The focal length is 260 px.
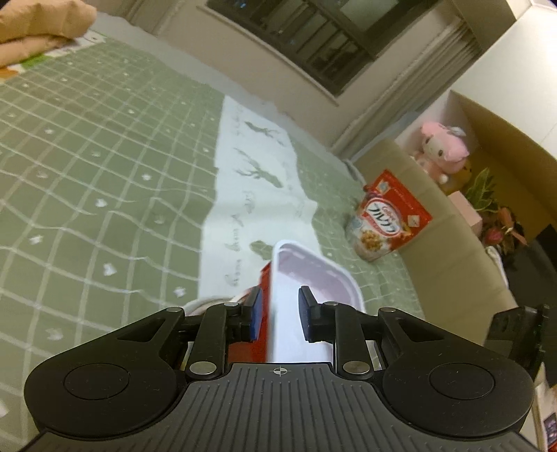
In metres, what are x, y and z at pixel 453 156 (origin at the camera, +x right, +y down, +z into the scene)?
(0.946, -0.400, 1.151)

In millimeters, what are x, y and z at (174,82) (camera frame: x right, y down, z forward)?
(-329, -463, 681)

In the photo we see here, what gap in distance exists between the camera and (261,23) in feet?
5.264

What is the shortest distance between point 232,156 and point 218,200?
0.735ft

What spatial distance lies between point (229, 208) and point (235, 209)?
16mm

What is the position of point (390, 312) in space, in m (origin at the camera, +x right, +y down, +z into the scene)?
(0.043, 0.032, 0.090)

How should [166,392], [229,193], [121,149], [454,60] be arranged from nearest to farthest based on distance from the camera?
1. [166,392]
2. [121,149]
3. [229,193]
4. [454,60]

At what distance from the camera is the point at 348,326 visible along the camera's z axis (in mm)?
84

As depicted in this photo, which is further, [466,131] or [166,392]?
[466,131]

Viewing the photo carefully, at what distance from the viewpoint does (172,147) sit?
1.539ft

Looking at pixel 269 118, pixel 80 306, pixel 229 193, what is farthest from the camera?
pixel 269 118

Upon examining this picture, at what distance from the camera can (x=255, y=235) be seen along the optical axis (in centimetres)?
47.8

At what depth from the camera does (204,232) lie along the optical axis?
1.296 feet

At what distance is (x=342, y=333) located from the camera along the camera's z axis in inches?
3.14

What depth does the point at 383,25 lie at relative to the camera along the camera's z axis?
1.589 m

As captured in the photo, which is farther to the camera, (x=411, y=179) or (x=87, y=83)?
(x=411, y=179)

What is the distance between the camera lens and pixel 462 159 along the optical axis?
1152mm

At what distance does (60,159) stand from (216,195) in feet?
0.886

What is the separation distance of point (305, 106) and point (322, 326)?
2.244 meters

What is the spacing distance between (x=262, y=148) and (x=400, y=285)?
0.665 metres

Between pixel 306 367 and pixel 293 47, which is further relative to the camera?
pixel 293 47

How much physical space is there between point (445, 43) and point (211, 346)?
104.94 inches

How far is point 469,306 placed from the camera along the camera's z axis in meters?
0.674
